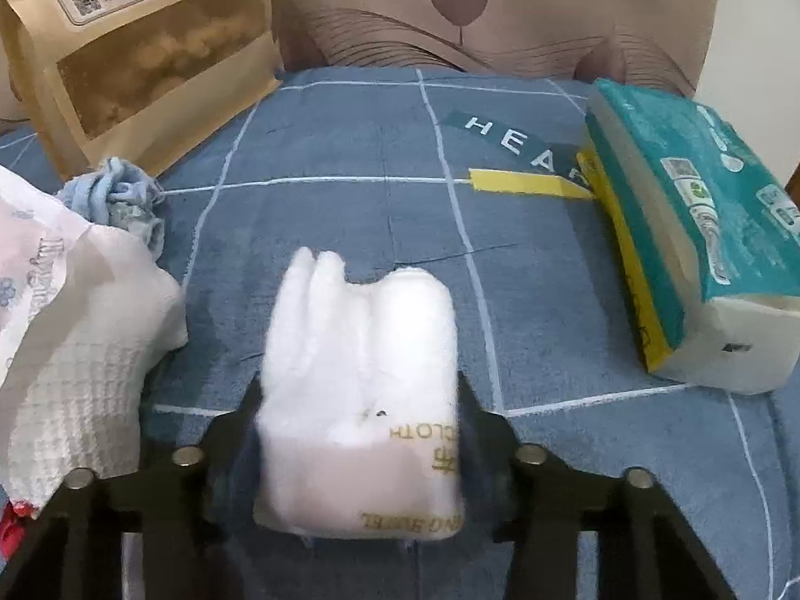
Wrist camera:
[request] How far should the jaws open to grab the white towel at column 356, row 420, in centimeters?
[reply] That'd be about 5.3 centimeters.
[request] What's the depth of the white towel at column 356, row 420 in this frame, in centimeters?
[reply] 9.5 centimeters from the camera.
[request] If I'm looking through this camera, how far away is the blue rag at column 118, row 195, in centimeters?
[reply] Depth: 13.5 centimeters.
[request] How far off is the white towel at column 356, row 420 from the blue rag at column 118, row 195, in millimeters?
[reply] Around 128 millimeters, point to point.
